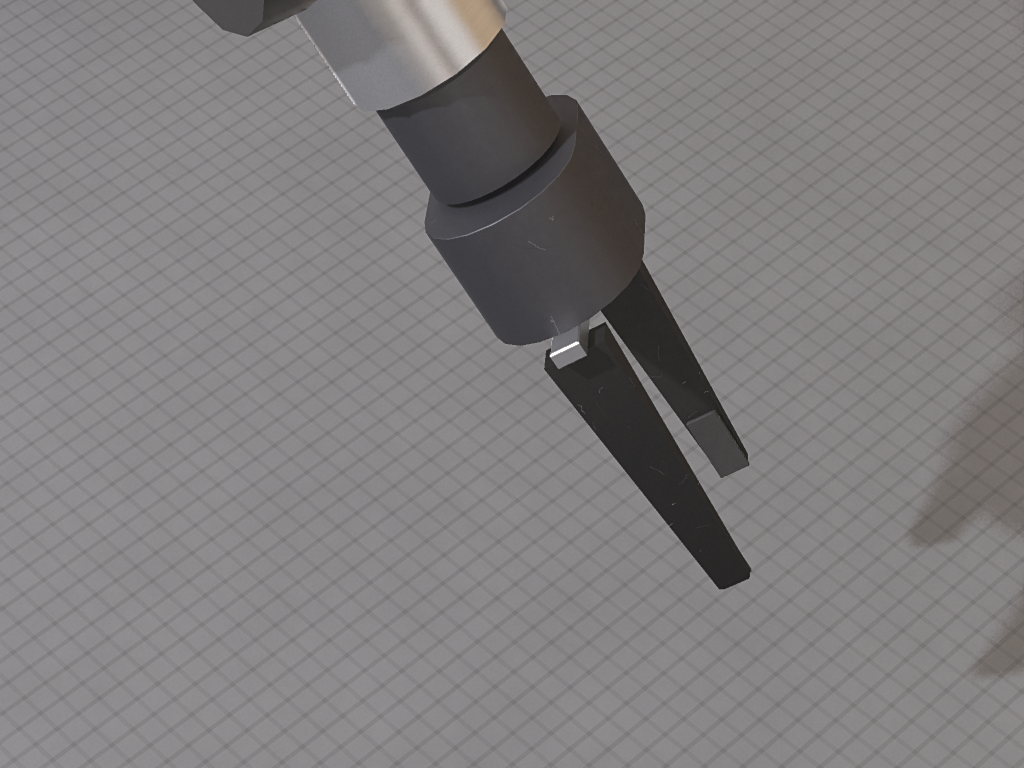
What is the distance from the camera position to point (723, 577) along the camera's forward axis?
0.936 meters

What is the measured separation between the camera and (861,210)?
1.193 metres

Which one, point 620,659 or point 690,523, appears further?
point 620,659

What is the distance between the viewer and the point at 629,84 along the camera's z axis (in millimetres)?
1249

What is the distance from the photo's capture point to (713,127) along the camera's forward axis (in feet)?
4.033

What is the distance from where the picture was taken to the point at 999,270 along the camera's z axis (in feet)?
3.832

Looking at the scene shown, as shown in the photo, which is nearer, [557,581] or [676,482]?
[676,482]

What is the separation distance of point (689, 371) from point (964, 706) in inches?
6.43

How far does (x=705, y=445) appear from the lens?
991mm

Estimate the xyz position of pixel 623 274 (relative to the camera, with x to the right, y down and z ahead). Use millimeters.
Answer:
(35, -35, 888)

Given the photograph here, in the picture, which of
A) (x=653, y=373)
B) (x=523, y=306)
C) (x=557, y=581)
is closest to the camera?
(x=523, y=306)

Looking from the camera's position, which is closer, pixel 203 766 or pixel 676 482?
pixel 676 482

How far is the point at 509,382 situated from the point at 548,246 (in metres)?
0.257

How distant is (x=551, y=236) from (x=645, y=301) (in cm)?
9.9

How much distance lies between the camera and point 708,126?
4.034 feet

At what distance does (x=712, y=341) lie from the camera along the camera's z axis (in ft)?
3.745

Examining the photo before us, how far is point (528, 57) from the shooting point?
1.262 meters

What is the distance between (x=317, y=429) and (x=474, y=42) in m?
0.287

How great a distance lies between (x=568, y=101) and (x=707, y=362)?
242 mm

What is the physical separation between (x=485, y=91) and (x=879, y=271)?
1.125 ft

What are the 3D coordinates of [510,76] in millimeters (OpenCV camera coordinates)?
(0, -96, 875)

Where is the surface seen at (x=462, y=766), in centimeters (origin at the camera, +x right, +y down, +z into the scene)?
(-1.8, 13.6, 100.0)

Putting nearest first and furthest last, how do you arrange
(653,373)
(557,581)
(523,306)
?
(523,306)
(653,373)
(557,581)
